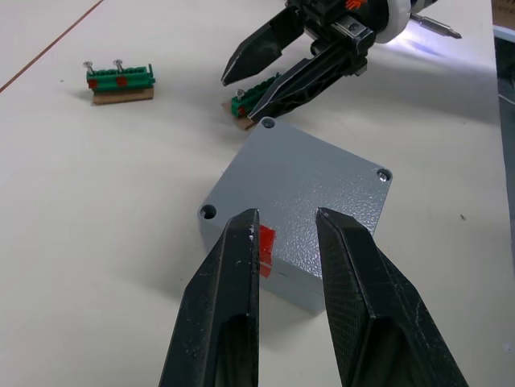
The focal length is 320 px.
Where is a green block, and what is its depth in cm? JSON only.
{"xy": [102, 81], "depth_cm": 23.4}
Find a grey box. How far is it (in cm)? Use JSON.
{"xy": [286, 173], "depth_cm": 16.4}
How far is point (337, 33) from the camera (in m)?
0.207
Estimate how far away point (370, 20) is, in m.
0.218
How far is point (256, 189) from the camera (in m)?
0.156
